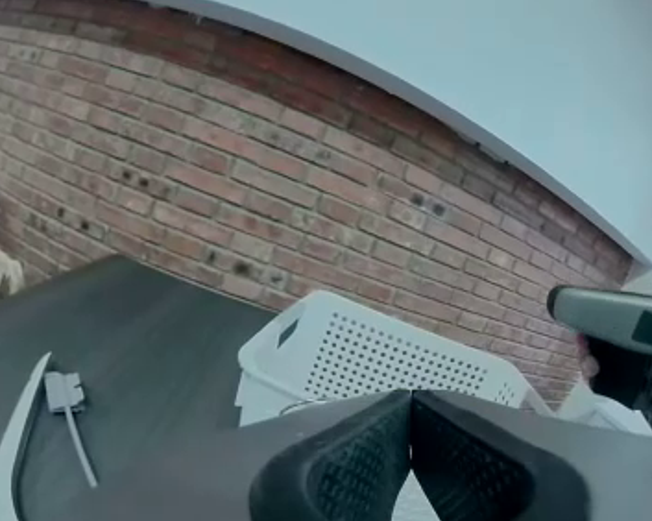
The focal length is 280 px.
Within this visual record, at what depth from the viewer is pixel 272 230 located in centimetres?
76.7

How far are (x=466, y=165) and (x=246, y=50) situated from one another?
70.0 cm

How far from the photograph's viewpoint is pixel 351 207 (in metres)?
0.757

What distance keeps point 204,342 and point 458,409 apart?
57.1 cm

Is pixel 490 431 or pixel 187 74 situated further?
pixel 187 74

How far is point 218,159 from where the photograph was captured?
0.726 meters

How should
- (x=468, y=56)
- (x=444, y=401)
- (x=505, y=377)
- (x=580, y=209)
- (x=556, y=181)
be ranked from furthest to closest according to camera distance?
(x=580, y=209)
(x=556, y=181)
(x=468, y=56)
(x=505, y=377)
(x=444, y=401)

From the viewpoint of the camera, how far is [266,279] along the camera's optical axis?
0.795 metres

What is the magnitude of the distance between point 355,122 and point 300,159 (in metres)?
0.178

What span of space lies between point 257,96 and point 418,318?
0.788 metres

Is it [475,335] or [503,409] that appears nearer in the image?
[503,409]

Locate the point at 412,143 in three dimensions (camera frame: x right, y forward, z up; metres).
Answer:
(0.230, 0.716, 0.332)

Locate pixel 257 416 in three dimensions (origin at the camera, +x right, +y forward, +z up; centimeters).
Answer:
(-6.2, 22.4, -12.9)

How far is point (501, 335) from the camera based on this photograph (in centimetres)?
86.0

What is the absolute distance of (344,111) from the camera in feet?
2.291

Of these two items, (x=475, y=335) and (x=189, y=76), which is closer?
(x=189, y=76)

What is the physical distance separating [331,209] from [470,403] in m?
0.697

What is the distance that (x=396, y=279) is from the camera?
80.4cm

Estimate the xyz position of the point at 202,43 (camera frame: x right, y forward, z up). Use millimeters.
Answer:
(-371, 654, 574)

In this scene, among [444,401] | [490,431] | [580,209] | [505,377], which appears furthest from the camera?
[580,209]

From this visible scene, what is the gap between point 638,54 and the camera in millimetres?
467

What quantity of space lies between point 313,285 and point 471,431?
2.419 ft

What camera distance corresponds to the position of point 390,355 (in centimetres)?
43.2
